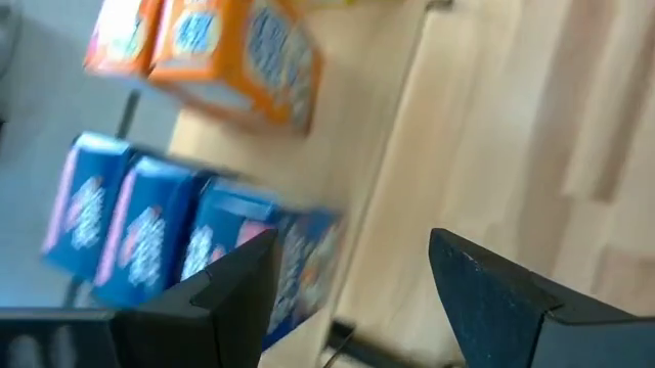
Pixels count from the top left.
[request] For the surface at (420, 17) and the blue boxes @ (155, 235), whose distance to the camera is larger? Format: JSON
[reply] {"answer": "surface at (420, 17)"}
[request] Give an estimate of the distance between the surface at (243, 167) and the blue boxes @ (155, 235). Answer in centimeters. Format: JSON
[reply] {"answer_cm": 13.3}
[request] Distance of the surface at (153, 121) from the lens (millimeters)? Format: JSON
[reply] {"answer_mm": 1658}
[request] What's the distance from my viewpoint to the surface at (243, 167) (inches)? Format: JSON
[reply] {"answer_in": 11.0}
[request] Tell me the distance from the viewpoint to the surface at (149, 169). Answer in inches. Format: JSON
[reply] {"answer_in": 6.2}
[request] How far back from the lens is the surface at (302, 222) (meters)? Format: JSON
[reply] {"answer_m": 0.171}
